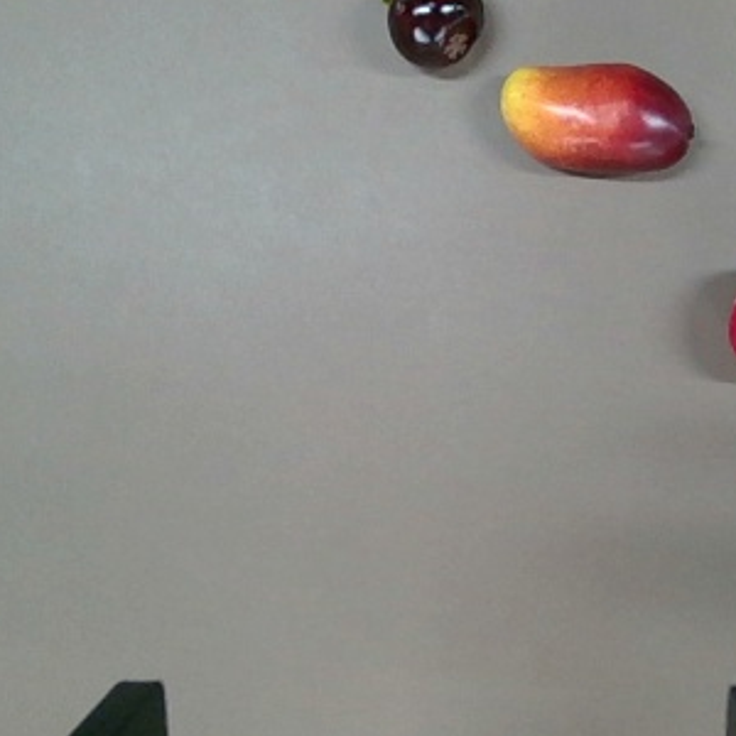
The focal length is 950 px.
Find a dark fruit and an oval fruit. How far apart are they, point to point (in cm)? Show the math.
Dark fruit: at (435, 8), depth ≈ 58.0 cm
Oval fruit: at (587, 118), depth ≈ 58.1 cm
Offset in the image plane ≈ 11.5 cm
Depth offset = 58.1 - 58.0 = 0.1 cm
Distance = sqrt(offset in the image plane^2 + depth offset^2) = sqrt(11.5^2 + 0.1^2) = 11.5 cm
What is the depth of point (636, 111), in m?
0.579
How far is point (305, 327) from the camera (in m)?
0.652
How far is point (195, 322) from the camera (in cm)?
65.4
